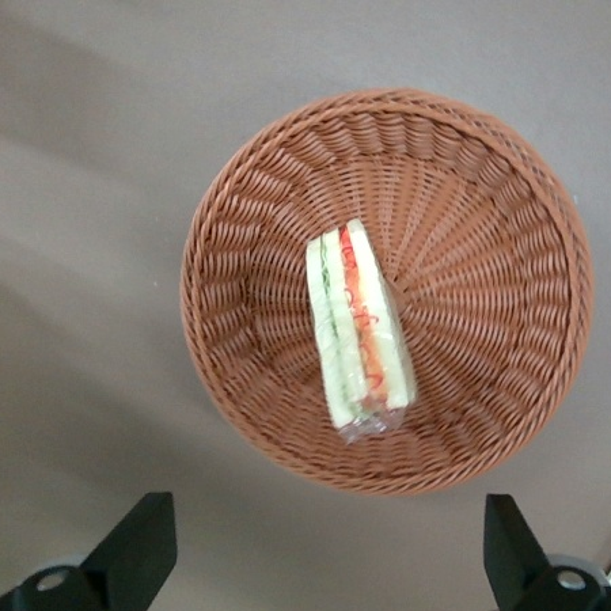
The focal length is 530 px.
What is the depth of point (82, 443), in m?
0.478
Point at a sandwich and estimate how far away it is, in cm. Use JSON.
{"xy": [360, 331], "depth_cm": 33.4}
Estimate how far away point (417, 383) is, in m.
0.429
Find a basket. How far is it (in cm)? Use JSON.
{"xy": [505, 243], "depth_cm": 39.9}
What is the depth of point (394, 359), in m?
0.326
